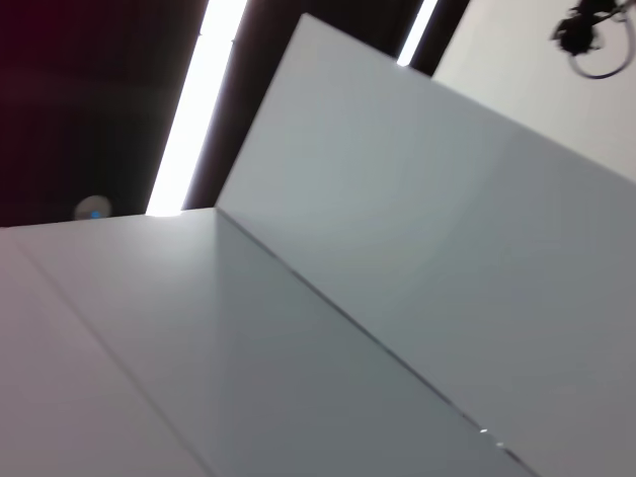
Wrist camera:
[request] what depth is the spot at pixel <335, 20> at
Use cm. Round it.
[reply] 388cm.
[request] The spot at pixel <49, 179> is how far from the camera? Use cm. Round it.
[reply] 363cm.
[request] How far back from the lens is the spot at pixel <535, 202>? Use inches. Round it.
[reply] 34in.
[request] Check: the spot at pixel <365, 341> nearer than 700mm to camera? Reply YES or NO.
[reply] NO.
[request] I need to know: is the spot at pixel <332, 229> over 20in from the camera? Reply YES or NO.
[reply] YES.
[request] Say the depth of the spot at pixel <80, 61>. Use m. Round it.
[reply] 3.21m.
